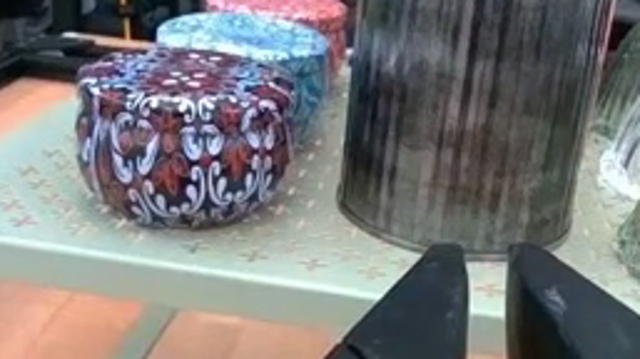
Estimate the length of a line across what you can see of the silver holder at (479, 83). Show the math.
True size ≈ 6.8 cm
Edge pixels: (352, 59), (594, 94)
Apparent size = sqrt((594 - 352)^2 + (94 - 59)^2) = 245 px
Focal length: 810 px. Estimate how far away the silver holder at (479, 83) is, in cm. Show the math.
Depth = focal length * true size / apparent size = 810 * 6.8 / 245 = 22.5 cm
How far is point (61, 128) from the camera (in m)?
0.277
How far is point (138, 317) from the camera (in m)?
0.406
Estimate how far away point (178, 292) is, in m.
0.204
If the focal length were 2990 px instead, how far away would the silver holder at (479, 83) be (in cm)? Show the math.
Depth = focal length * true size / apparent size = 2990 * 6.8 / 245 = 83.0 cm
